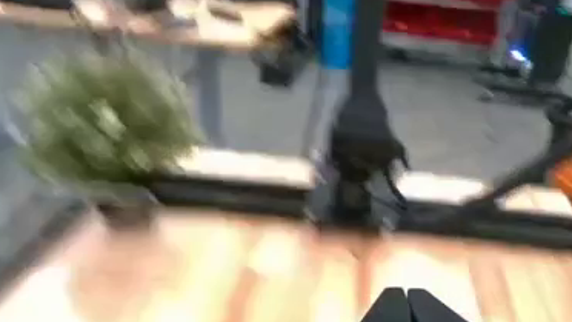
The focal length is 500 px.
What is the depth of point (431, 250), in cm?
67.7
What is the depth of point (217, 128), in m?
2.509
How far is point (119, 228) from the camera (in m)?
0.650
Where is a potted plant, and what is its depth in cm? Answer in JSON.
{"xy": [109, 122], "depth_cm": 52.6}
